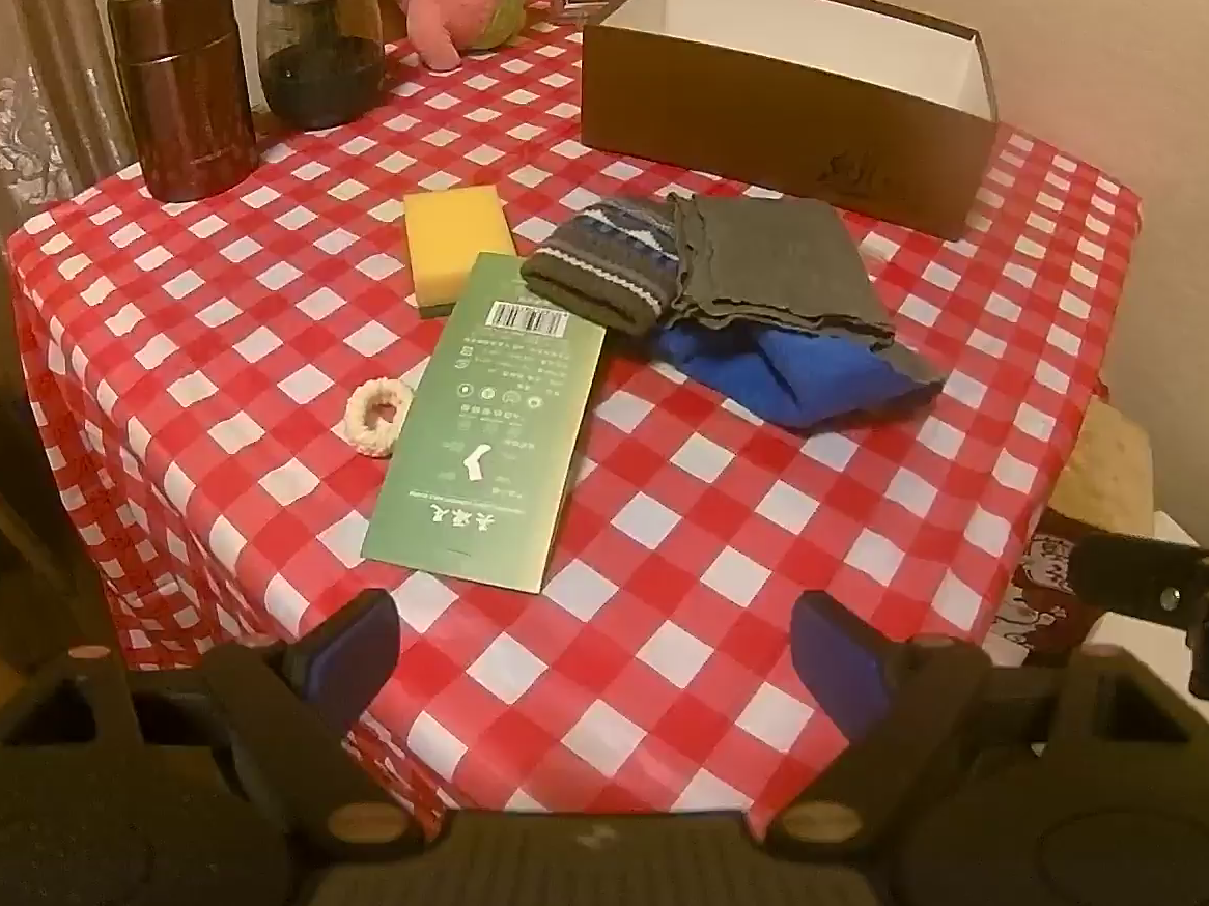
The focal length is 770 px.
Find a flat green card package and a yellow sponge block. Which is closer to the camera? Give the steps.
Flat green card package: at (491, 421), depth ≈ 40.7 cm
Yellow sponge block: at (455, 245), depth ≈ 50.1 cm
Comparison: 40.7 < 50.1
Closer: flat green card package
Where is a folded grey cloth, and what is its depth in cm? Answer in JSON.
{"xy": [772, 266], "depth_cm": 47.5}
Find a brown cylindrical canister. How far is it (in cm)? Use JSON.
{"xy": [183, 80], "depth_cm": 51.9}
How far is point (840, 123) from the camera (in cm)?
54.7
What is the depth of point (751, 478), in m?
0.418
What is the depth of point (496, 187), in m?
0.607
